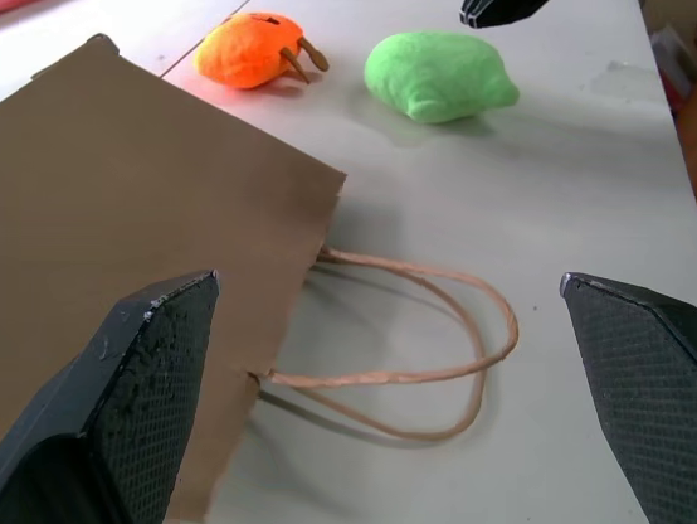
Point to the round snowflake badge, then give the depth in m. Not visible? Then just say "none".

none

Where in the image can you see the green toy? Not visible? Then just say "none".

438,73

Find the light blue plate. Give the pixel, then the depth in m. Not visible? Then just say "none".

none

